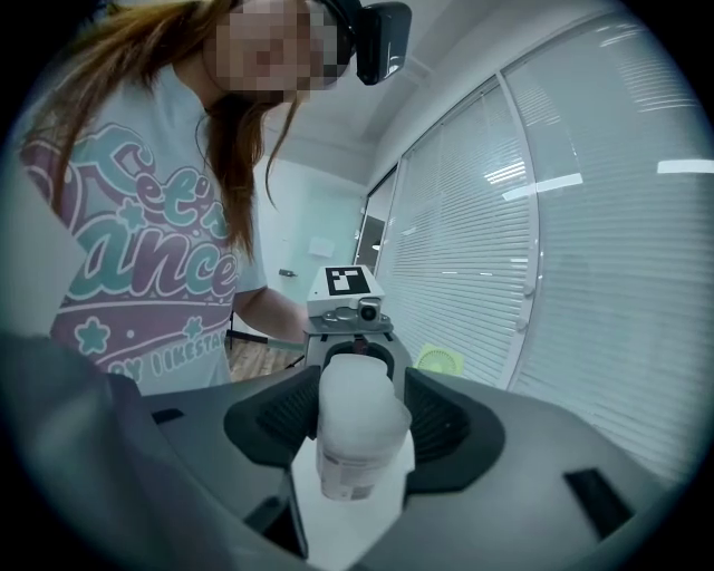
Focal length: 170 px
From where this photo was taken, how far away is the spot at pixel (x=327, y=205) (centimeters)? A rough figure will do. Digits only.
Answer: 209
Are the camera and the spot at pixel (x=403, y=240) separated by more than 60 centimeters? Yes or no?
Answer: yes
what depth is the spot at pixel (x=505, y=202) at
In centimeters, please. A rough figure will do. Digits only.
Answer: 45
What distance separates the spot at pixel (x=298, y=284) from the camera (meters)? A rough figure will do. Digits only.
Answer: 2.09
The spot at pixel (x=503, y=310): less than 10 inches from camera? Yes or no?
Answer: no
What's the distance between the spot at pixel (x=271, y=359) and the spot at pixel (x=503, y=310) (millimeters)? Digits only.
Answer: 2267
